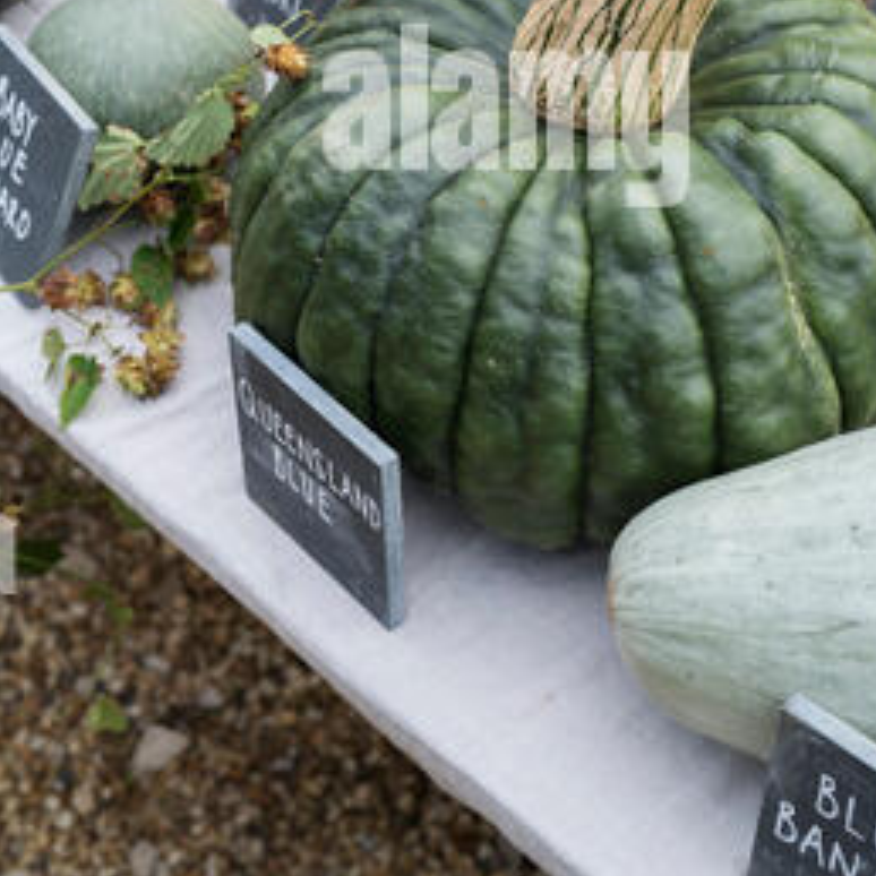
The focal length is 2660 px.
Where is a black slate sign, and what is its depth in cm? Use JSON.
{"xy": [320, 473], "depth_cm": 103.4}
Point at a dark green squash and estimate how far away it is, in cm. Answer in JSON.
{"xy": [595, 252], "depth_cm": 101.1}
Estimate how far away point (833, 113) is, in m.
1.044
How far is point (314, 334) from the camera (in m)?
1.041
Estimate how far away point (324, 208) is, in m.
1.036
